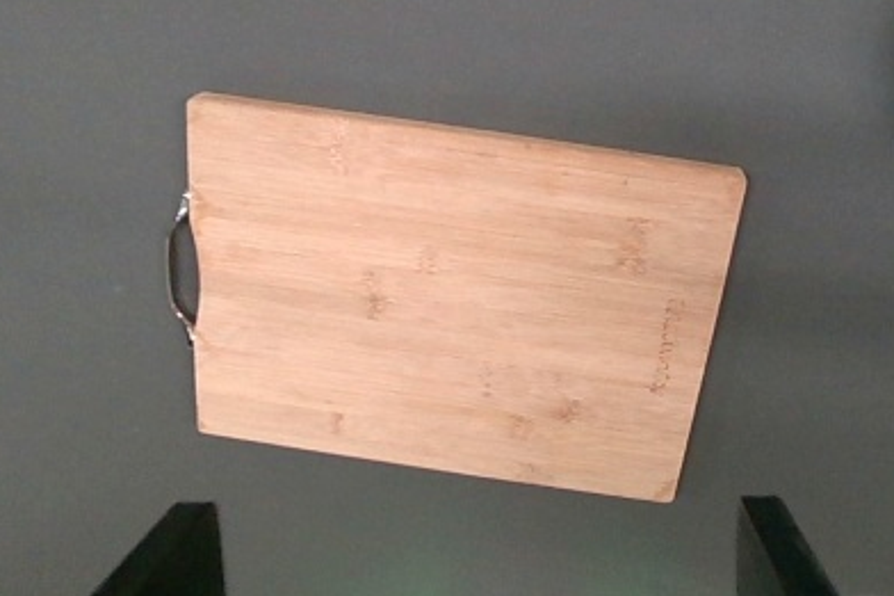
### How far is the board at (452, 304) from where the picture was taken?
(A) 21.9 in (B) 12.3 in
A

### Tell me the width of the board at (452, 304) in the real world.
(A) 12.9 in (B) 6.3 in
A

